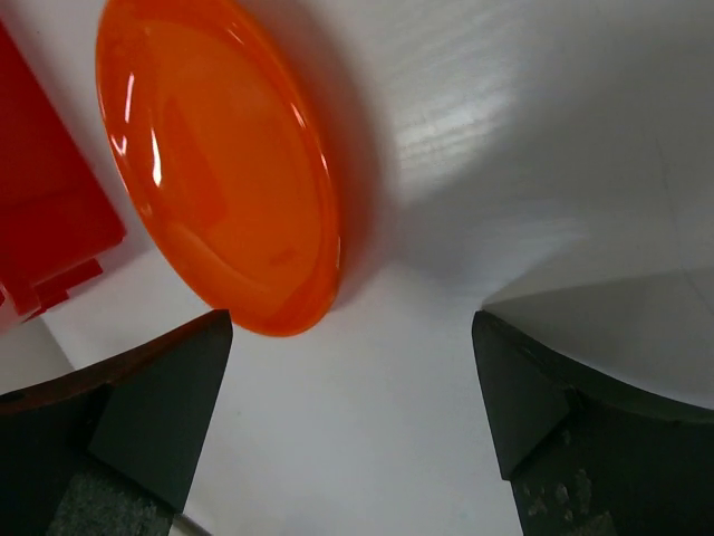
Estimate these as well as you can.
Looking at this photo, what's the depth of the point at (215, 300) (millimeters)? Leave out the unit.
231
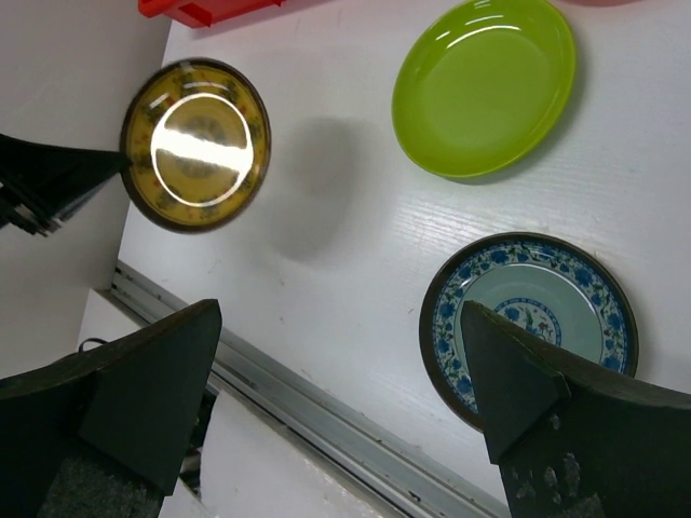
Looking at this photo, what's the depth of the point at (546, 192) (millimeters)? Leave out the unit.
311
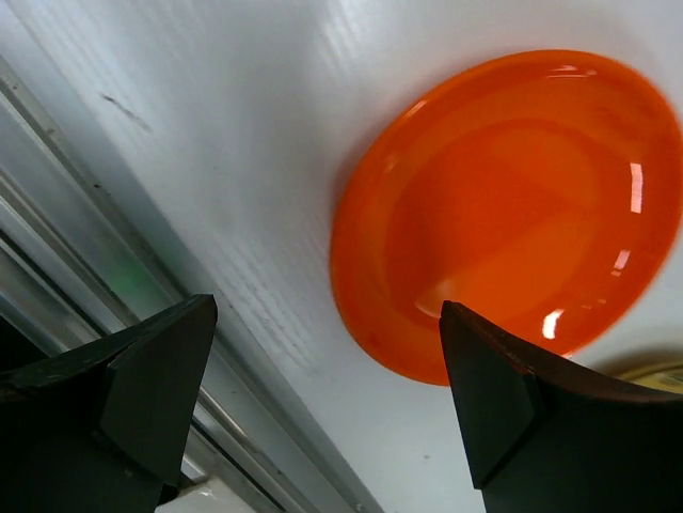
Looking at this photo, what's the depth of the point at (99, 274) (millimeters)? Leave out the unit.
177
